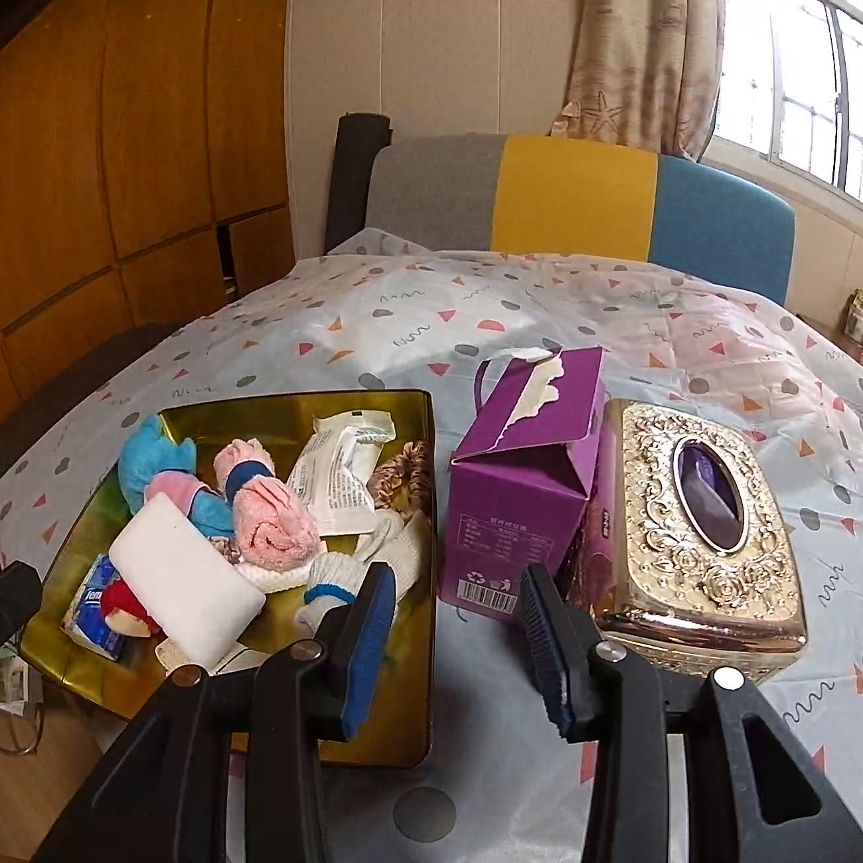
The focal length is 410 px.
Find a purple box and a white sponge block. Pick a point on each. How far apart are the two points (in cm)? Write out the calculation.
Purple box: pixel (519, 477), depth: about 16.6 cm
White sponge block: pixel (176, 573), depth: about 17.8 cm
Gap across the image: about 18.6 cm
Depth gap = 17.8 - 16.6 = 1.2 cm
Distance = sqrt(gap across the image^2 + depth gap^2) = sqrt(18.6^2 + 1.2^2) = 18.6 cm
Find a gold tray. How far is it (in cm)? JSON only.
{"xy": [393, 738], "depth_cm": 17.8}
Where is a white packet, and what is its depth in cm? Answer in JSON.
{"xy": [334, 465], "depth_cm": 27.1}
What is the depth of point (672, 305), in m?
0.628
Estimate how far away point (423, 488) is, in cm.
29.7
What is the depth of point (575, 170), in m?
0.752
